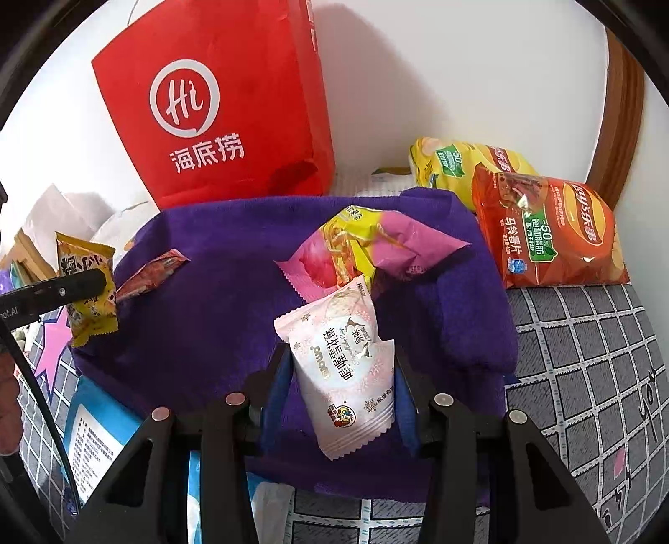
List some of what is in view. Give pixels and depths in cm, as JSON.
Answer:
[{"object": "towel", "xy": [209, 293], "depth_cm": 20.2}, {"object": "pink-and-yellow packet", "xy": [368, 247], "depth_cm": 14.2}, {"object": "small red packet", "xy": [153, 272], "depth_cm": 20.7}, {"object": "orange chip bag", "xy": [552, 234], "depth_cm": 15.3}, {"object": "yellow chip bag", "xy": [456, 161], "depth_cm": 21.8}, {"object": "red paper bag", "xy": [218, 105], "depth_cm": 16.5}]

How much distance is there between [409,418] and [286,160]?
0.734 feet

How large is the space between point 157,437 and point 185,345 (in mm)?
139

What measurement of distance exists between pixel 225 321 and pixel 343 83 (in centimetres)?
29.7

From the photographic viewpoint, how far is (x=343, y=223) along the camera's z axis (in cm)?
14.9

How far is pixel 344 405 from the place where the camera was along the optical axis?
9.0cm

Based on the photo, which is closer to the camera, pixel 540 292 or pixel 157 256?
pixel 540 292

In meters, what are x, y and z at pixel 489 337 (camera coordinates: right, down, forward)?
(0.080, 0.028, 0.119)

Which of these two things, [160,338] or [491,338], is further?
[160,338]

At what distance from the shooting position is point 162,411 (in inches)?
2.42

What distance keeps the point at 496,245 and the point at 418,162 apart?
145 mm

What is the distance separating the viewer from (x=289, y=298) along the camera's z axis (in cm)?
18.9

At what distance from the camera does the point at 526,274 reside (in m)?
0.158

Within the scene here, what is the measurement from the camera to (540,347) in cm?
13.9

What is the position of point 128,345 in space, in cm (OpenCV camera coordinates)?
(-19.6, 5.6, 17.4)

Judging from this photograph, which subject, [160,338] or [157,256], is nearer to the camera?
[160,338]

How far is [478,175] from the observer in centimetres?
19.9

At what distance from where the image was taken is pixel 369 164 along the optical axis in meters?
0.329
